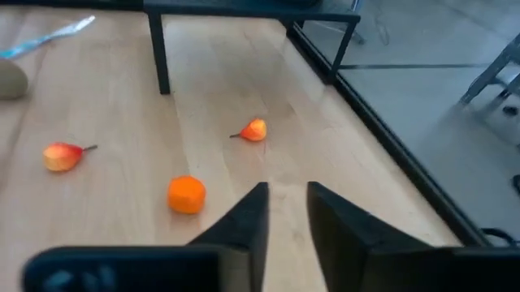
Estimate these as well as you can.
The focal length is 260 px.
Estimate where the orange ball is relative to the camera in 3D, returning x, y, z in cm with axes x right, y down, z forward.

-7.6, 4.4, 26.9

